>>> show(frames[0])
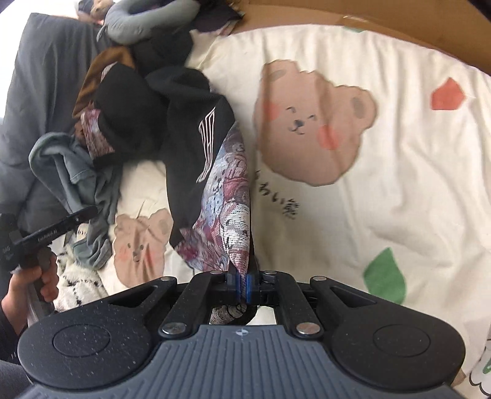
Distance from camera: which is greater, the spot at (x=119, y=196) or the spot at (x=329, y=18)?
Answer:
the spot at (x=119, y=196)
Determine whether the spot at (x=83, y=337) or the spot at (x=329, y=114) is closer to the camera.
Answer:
the spot at (x=83, y=337)
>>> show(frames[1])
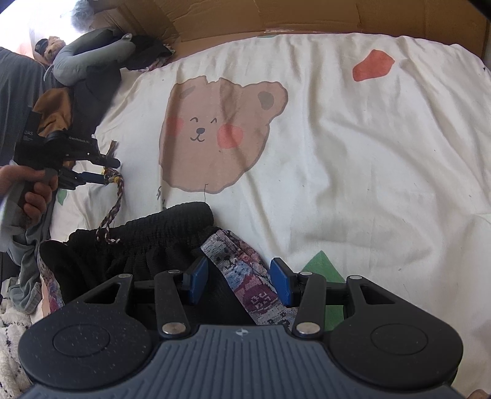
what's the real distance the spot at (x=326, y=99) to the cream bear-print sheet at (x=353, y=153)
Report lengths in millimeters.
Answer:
83mm
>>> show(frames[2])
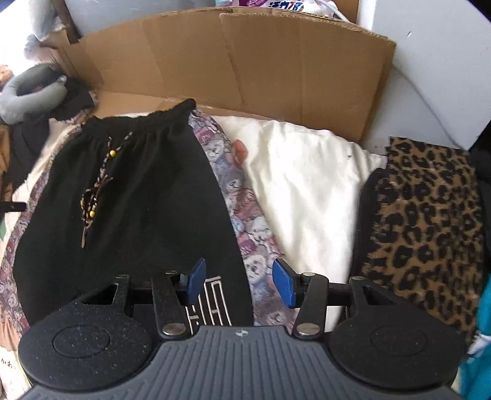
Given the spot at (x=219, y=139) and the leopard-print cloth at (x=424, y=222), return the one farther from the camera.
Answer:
the spot at (x=219, y=139)
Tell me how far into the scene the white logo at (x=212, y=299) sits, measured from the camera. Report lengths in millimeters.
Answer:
257mm
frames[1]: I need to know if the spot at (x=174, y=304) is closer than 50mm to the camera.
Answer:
no
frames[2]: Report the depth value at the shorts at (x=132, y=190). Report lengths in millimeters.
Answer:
321mm
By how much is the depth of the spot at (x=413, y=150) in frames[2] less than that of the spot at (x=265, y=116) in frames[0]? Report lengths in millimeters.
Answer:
104mm
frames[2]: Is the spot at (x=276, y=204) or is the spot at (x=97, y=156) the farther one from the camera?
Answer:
the spot at (x=97, y=156)
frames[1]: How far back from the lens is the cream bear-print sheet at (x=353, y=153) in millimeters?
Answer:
197mm
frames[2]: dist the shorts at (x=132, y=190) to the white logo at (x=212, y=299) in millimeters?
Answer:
197mm
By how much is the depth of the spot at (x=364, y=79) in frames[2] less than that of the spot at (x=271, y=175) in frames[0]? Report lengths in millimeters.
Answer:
102mm
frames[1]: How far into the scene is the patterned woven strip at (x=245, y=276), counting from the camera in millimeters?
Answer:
179mm
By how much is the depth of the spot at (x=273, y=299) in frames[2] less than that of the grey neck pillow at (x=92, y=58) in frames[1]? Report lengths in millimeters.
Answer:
159mm
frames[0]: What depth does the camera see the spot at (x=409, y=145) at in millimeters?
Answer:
237mm
